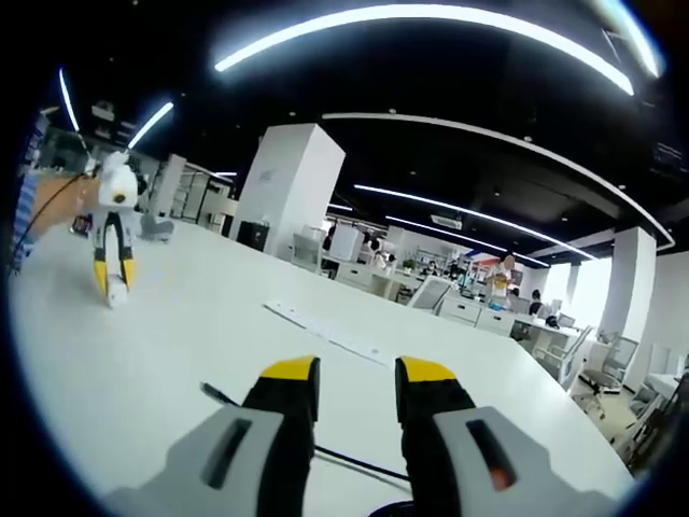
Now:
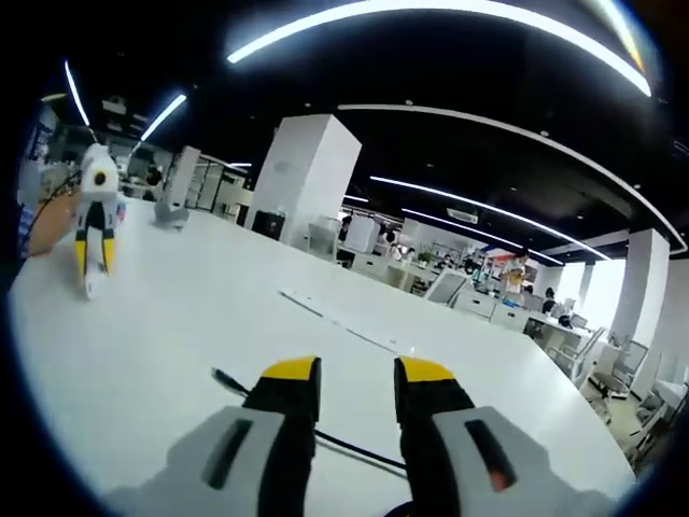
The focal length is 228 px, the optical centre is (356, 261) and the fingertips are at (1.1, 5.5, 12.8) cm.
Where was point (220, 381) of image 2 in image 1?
[208, 394]
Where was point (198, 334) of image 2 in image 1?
[186, 348]
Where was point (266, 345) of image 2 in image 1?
[251, 357]
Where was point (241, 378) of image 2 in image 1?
[229, 392]
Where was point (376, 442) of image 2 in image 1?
[364, 450]
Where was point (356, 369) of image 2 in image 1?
[340, 380]
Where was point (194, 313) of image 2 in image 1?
[181, 328]
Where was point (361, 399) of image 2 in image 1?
[346, 409]
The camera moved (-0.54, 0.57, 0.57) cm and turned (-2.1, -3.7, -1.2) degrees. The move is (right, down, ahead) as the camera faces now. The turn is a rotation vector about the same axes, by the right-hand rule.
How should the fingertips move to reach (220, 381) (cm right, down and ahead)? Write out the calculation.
Same point in image 1: (208, 394)
Lens distortion: too large to triangulate
Estimated depth ≈ 16.5 cm
Right of the camera ≈ -12.9 cm
Down from the camera ≈ 11.4 cm
Offset = (right, down, depth) − fingertips = (-12.9, 11.4, 16.5) − (1.1, 5.5, 12.8) = (-14.0, 5.9, 3.7) cm
Between the fingers? no
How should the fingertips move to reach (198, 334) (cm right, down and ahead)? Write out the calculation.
Same point in image 1: (186, 348)
Lens distortion: too large to triangulate
Estimated depth ≈ 21.7 cm
Right of the camera ≈ -19.1 cm
Down from the camera ≈ 8.9 cm
Offset = (right, down, depth) − fingertips = (-19.1, 8.9, 21.7) − (1.1, 5.5, 12.8) = (-20.2, 3.4, 8.9) cm
Between the fingers? no
